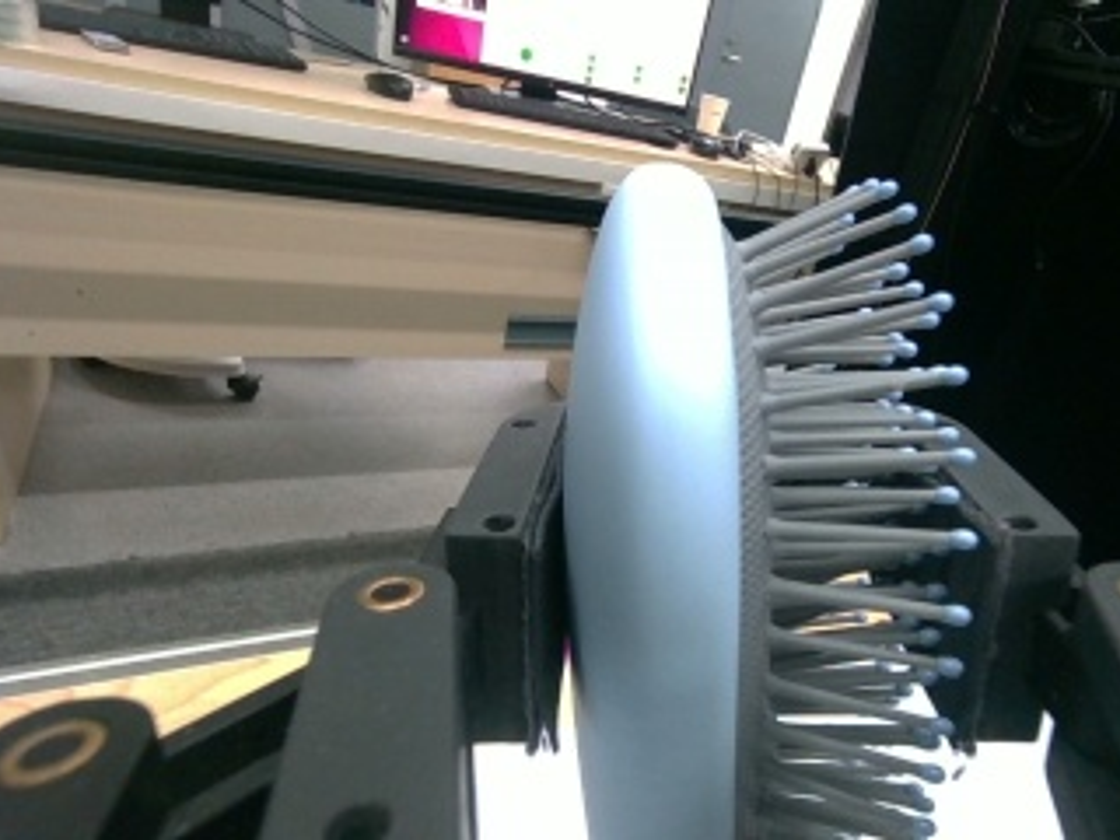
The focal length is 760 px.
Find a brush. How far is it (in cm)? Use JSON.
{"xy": [813, 645], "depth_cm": 8.1}
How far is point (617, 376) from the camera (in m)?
0.075
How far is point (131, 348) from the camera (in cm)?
115.5
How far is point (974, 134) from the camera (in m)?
1.189
